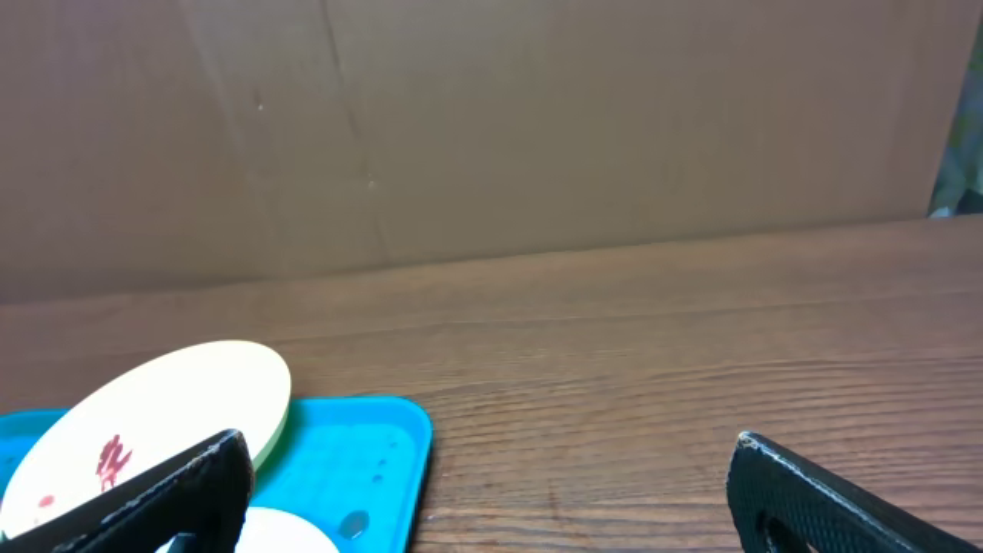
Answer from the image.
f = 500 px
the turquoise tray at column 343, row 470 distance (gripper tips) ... 28.3 cm
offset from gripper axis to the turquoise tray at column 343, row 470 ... left: 10.0 cm, down: 19.2 cm
